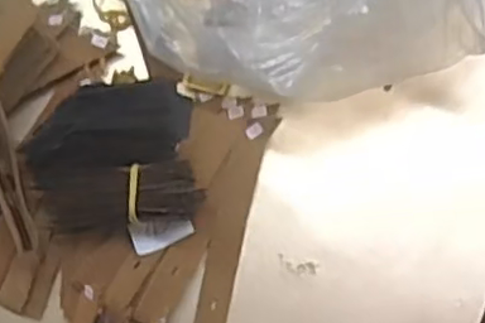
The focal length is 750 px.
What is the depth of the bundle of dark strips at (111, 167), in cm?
37.6
